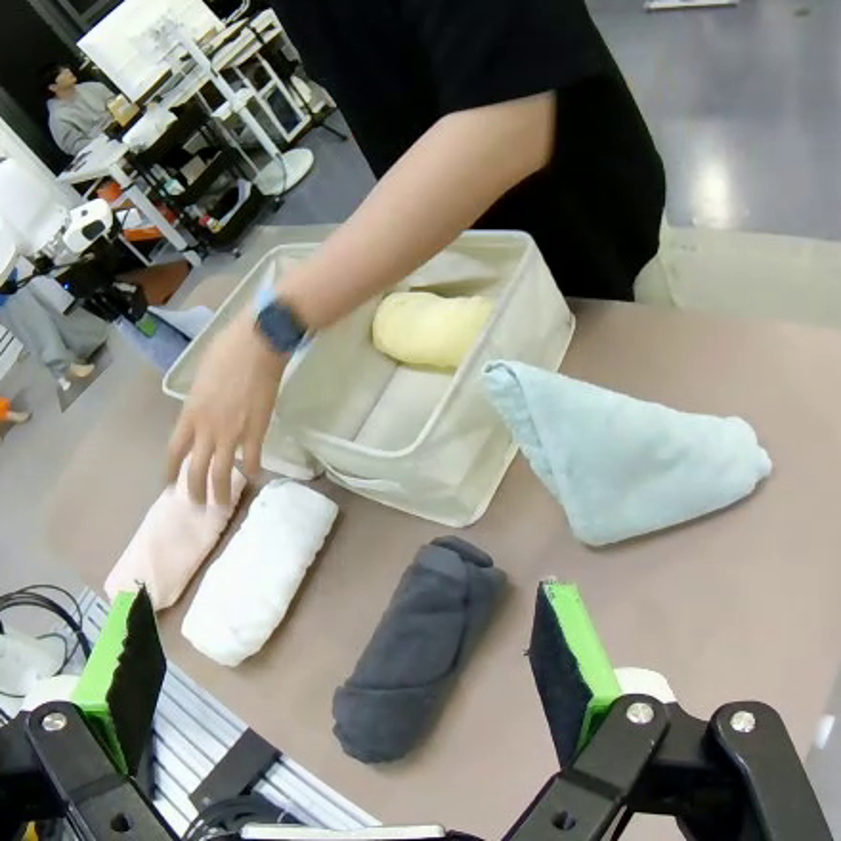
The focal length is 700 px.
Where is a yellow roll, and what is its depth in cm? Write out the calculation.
Position in the image: (421, 329)
Opposite edges: (429, 365), (434, 295)
Apparent span = √((434 - 429)² + (365 - 295)²) = 70 px
Physical span ≈ 8.2 cm
Distance = focal length × physical span / apparent span = 700 × 8.2 / 70 = 82.0 cm
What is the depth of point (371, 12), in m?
0.61
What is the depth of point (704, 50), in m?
2.41
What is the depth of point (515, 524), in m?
0.65
